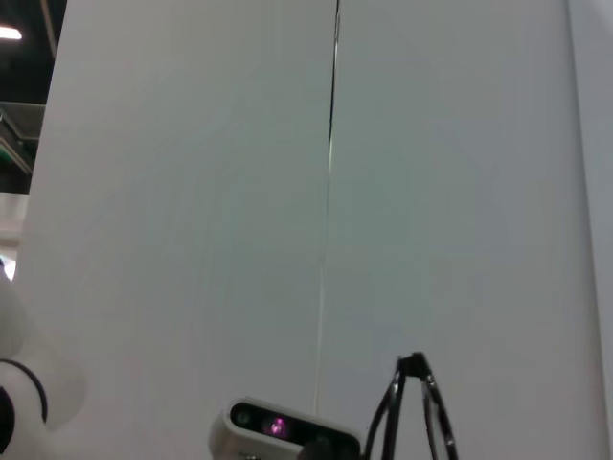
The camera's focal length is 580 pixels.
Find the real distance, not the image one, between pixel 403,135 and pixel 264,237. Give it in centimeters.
25.5
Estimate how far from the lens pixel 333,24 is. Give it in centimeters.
88.9
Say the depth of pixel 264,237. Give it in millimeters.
805
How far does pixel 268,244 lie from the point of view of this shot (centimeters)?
80.3
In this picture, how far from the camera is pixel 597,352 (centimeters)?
80.5
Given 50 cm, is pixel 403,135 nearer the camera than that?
No
